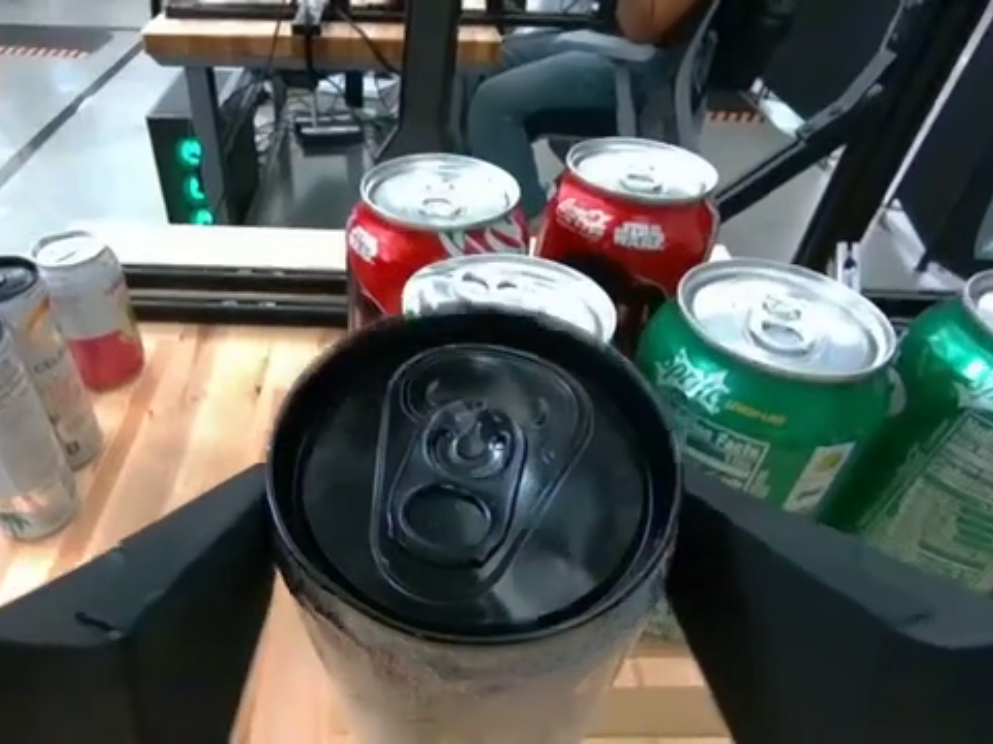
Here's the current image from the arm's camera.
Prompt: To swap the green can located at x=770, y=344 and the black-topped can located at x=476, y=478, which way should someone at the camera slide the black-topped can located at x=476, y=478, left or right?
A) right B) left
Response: A) right

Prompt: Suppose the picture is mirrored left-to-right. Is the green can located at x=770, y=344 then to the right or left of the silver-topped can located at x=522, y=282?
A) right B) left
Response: B) left

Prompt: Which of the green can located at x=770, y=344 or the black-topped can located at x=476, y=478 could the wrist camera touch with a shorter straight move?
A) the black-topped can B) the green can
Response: A) the black-topped can

